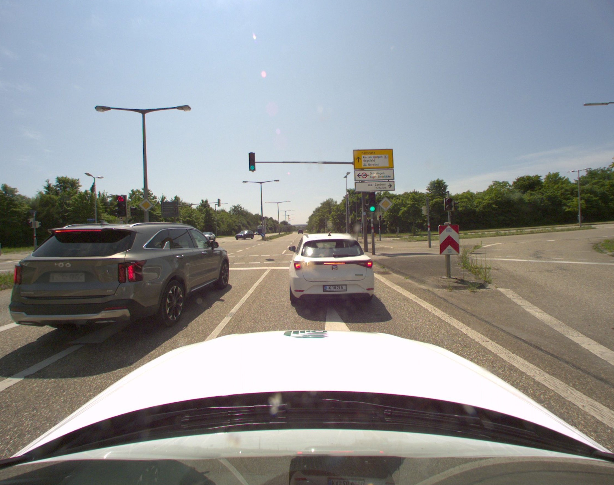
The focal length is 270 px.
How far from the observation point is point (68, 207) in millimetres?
47159

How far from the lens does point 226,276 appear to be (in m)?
7.41

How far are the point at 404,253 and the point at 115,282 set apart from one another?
548 inches

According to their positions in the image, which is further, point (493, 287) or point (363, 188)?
point (363, 188)

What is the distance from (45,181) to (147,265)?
6627 centimetres

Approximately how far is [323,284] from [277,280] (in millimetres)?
3308

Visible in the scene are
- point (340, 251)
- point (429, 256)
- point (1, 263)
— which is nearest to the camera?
point (340, 251)

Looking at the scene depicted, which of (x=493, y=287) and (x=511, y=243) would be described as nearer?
(x=493, y=287)

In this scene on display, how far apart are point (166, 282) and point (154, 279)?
28 cm

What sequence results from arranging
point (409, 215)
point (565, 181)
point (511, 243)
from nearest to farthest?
point (511, 243), point (409, 215), point (565, 181)

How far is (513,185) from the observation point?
58508mm

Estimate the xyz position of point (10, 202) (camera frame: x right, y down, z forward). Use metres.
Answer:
(-46.87, -6.26, 40.76)

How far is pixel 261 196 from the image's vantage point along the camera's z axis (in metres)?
40.3

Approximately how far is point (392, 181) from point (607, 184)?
76166 mm

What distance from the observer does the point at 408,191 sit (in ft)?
214

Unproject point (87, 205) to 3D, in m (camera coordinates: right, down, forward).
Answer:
(-39.05, -6.56, 46.23)

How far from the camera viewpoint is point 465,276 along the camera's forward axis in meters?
7.08

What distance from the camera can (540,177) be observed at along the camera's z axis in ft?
202

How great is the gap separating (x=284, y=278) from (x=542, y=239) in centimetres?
2529

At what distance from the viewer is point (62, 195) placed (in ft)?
155

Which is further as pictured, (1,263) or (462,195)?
(462,195)

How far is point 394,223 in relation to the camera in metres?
56.3

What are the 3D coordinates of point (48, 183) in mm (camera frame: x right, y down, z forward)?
(-49313, -11186, 49180)
